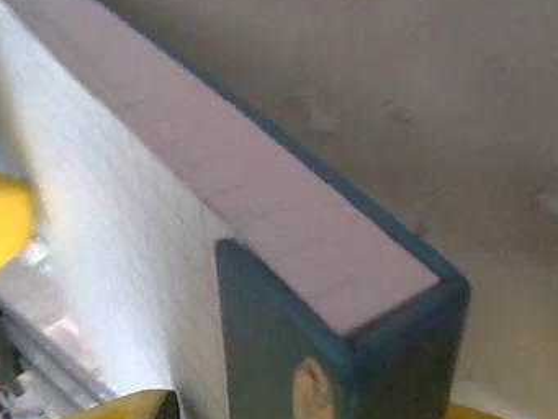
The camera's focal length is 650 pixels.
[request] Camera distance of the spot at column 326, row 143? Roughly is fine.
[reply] The spot at column 326, row 143 sits about 10 cm away.
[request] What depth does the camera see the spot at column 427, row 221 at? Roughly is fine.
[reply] 9 cm from the camera.
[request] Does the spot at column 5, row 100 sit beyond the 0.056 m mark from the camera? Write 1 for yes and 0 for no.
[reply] 1
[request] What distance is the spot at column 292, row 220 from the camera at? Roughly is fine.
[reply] 6 cm.
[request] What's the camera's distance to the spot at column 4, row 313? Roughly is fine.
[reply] It's about 35 cm away.
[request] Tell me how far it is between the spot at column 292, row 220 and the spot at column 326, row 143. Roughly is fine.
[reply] Best guess: 4 cm.
